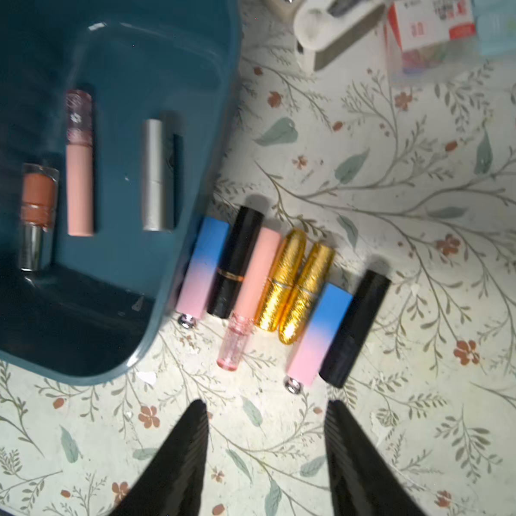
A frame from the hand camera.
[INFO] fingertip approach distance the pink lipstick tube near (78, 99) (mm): 182
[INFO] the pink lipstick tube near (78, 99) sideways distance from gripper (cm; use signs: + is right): -14.8
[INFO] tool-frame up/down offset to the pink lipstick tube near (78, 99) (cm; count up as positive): 8.7
